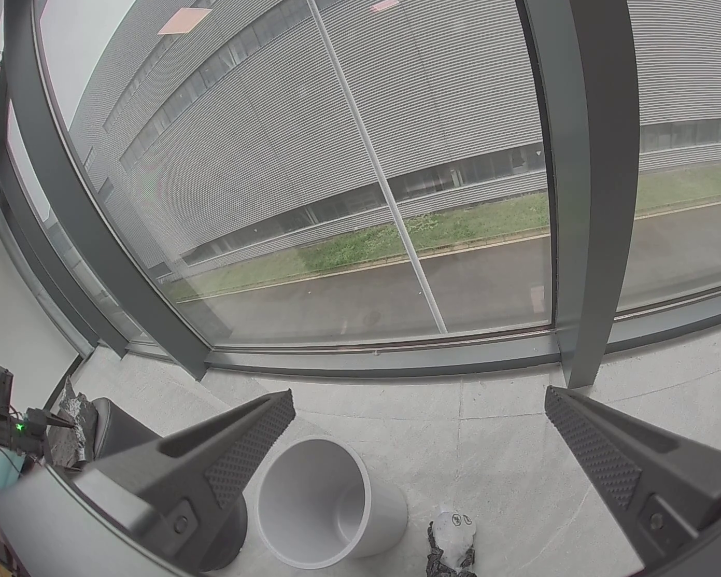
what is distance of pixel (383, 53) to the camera Relative to the camera, pixel (383, 53) sits at a depth of 32.2 centimetres.
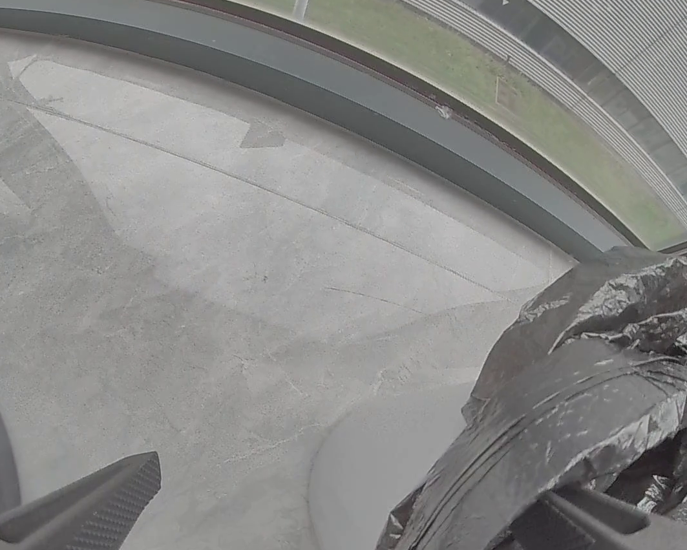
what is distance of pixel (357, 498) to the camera Relative to the camera, pixel (357, 498) sits at a depth of 28.9 centimetres.
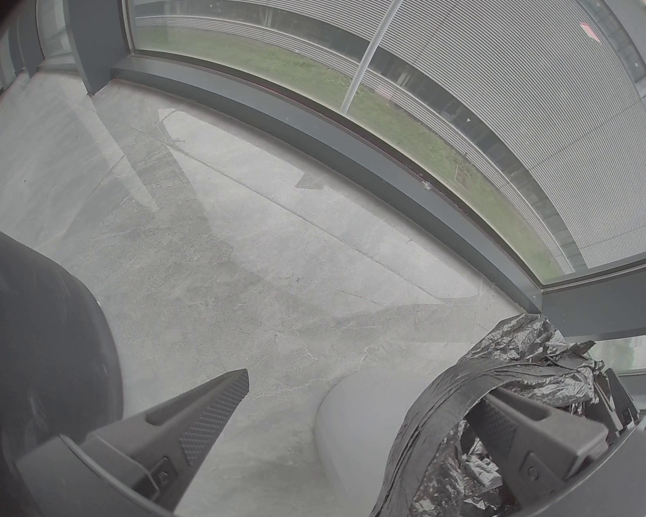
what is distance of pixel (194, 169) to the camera Relative to the camera, pixel (194, 169) sits at a depth of 31.3 centimetres.
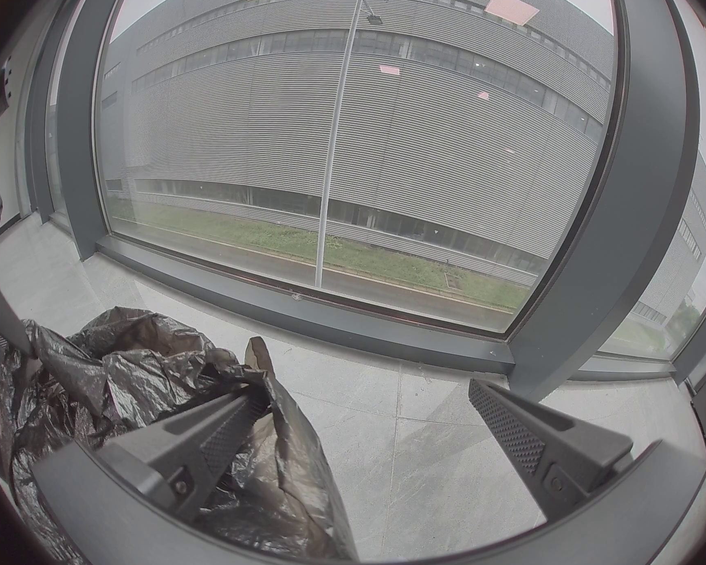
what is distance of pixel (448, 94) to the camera Relative to the camera, pixel (448, 94) sits at a depth of 23.0 centimetres.
